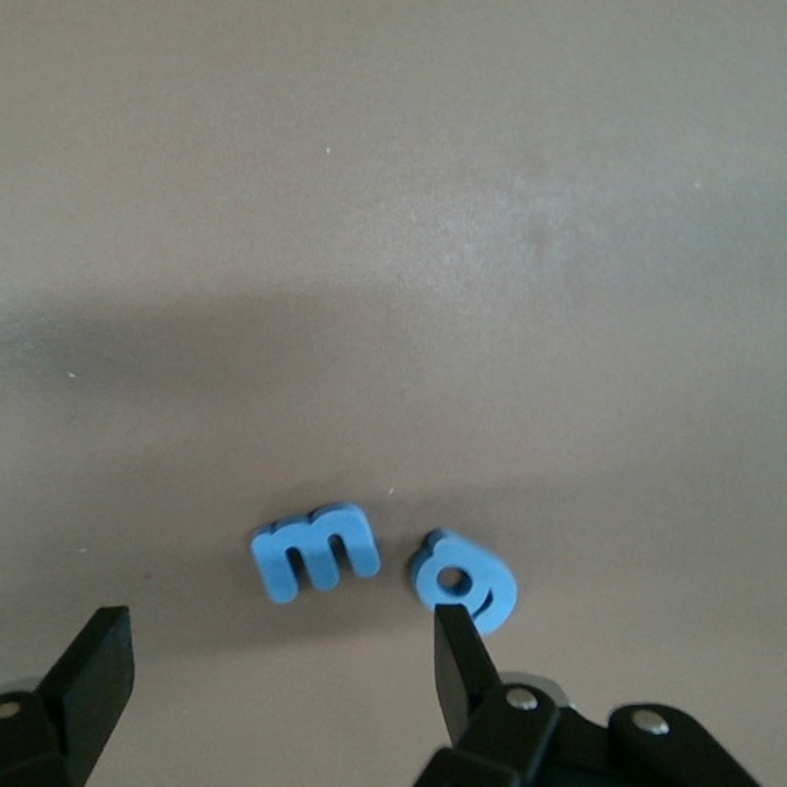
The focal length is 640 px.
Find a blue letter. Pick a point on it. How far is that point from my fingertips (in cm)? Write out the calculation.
Where the fingertips would meet: at (281, 627), depth ≈ 16.4 cm
Blue letter: at (343, 520), depth ≈ 19.8 cm
Ahead = object depth - fingertip depth = 19.8 - 16.4 = 3.4 cm
Right of the fingertips ≈ 1.7 cm
Down from the fingertips ≈ -2.1 cm
Distance = √(ahead² + right² + down²) = √(3.4² + 1.7² + (-2.1)²) = 4.3 cm
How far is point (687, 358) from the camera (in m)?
0.20
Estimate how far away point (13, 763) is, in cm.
9.1
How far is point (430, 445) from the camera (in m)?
0.20
